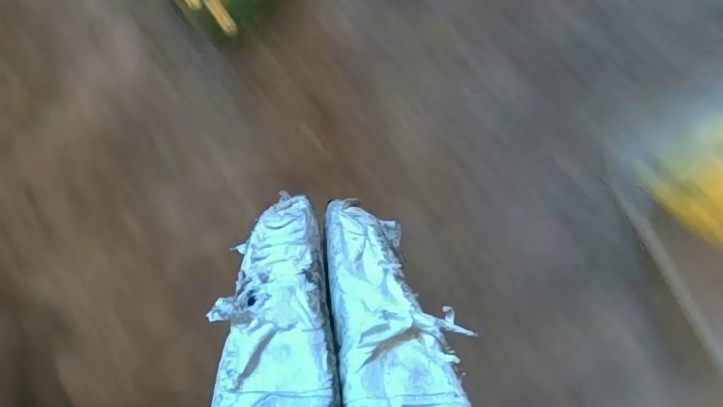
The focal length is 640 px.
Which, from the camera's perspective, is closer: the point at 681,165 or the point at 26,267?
the point at 681,165

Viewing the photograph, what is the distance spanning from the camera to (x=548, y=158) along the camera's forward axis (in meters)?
0.396

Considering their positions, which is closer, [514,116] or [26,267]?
[514,116]

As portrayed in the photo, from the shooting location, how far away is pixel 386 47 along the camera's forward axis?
0.384 meters

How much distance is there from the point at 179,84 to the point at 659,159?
27.5 centimetres

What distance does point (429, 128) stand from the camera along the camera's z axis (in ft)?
1.302

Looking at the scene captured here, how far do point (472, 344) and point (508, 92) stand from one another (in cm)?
16.7

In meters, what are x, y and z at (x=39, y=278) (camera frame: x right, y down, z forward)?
(-0.249, 0.057, 0.459)

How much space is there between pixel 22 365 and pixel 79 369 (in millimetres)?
53

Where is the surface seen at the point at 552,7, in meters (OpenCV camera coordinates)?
(0.100, -0.104, 0.371)

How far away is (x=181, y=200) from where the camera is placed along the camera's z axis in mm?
427

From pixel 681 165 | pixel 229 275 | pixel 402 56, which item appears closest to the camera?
pixel 681 165

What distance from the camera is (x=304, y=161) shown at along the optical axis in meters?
0.410

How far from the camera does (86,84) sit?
40.6 cm

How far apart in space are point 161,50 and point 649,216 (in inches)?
12.20

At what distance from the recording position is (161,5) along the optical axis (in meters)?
0.386

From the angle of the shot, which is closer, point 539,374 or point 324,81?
point 324,81

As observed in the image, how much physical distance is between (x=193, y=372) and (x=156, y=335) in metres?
0.041

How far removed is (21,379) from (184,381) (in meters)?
0.150

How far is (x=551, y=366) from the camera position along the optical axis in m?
0.440

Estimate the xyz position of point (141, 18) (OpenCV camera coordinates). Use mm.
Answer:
(-137, -115, 390)

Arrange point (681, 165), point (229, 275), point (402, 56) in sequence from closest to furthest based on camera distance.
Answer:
point (681, 165) < point (402, 56) < point (229, 275)

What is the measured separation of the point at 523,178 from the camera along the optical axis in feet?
1.317
